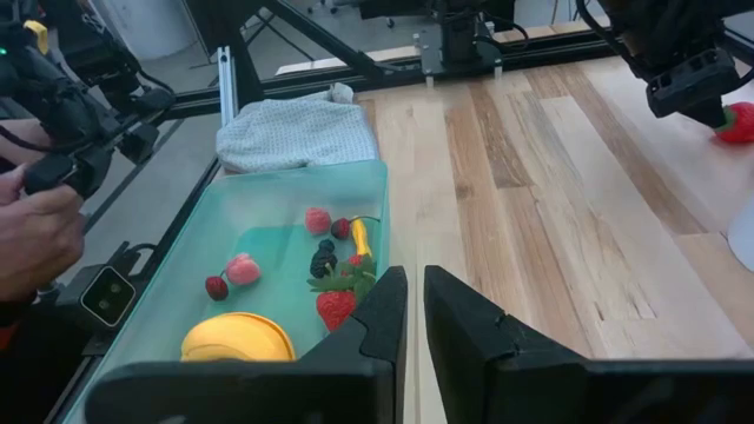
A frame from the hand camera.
How far do the arm's fingertips sit from the red strawberry seen at 336,302?
15.7cm
Tell me how much farther the gripper must advance to line up with the container seen at 250,211.
29.8cm
What's the left-right separation from the fingertips to the container seen at 250,211?
left: 15.2cm
